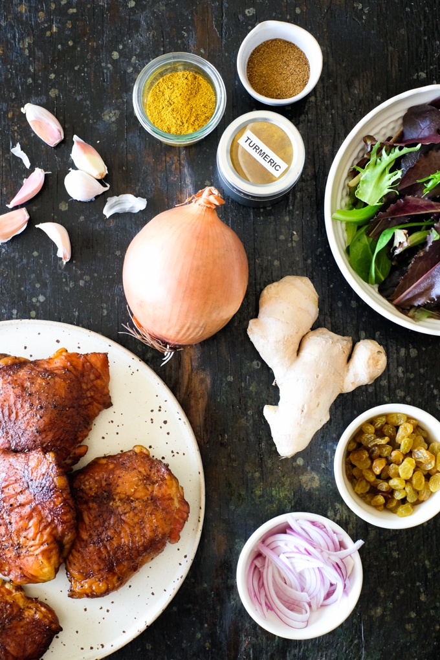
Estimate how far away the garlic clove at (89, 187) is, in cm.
73.2
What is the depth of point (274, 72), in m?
0.717
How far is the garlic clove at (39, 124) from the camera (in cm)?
73.8
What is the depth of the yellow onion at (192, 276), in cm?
67.0
